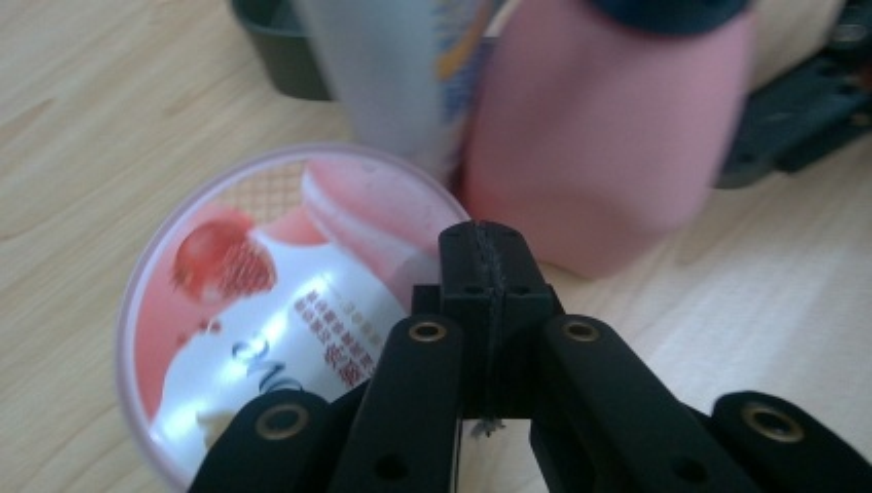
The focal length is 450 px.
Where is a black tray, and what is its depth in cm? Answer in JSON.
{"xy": [272, 52], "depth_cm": 18.8}
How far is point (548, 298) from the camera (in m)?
0.08
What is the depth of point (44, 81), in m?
0.23
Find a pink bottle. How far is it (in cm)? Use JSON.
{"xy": [605, 132], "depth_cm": 11.2}
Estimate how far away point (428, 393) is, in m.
0.06
